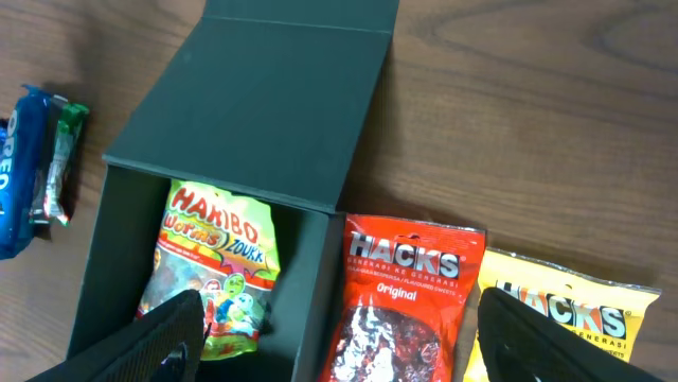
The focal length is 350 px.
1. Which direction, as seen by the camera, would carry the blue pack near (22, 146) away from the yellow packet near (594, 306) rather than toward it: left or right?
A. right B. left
B. left
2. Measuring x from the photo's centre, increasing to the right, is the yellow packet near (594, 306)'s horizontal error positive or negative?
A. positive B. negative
A. positive
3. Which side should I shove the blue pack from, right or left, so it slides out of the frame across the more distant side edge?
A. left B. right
A. left
